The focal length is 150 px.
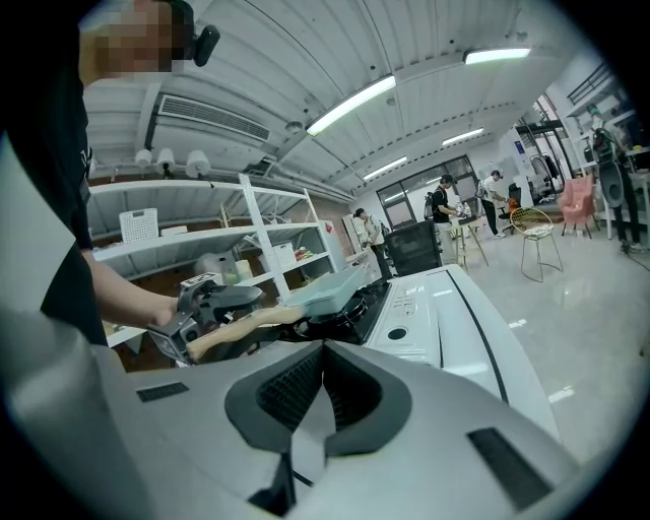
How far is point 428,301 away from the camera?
226 millimetres

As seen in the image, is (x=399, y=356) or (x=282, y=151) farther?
(x=282, y=151)

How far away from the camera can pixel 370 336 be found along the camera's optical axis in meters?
0.192

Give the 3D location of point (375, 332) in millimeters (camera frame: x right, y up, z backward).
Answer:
(68, -98, -196)

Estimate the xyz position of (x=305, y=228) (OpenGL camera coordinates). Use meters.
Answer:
(-0.269, 0.430, -1.916)

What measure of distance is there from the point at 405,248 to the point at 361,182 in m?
4.186

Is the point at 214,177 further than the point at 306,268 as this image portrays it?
No

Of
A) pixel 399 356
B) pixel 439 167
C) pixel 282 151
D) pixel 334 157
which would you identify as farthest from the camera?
pixel 439 167

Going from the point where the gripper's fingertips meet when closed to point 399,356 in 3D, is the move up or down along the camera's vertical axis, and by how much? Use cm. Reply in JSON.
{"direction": "down", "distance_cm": 4.7}

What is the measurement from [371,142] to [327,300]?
150.52 inches

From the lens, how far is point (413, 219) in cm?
472.9

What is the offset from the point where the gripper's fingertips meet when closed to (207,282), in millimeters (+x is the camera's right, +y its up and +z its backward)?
(-195, 17, -116)

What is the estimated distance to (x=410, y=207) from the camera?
465.6 cm

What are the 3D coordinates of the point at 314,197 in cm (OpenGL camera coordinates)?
(-31.1, 167.0, -380.5)

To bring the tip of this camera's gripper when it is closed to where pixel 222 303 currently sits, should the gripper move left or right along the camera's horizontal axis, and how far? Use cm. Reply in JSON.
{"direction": "left", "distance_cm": 14.6}

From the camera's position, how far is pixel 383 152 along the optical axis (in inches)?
126.06

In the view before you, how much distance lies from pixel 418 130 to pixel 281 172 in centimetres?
335.1

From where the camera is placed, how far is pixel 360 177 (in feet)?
13.909

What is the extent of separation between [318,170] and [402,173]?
308.0 centimetres

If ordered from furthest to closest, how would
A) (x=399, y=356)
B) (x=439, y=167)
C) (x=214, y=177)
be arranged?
(x=439, y=167) > (x=214, y=177) > (x=399, y=356)

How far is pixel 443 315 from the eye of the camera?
11.08 inches

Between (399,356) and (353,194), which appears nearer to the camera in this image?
(399,356)

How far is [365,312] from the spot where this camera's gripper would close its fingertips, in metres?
0.184

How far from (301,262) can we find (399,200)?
4.723 metres

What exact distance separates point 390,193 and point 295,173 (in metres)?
3.729

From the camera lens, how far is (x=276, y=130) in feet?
5.781

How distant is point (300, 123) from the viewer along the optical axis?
4.529 feet
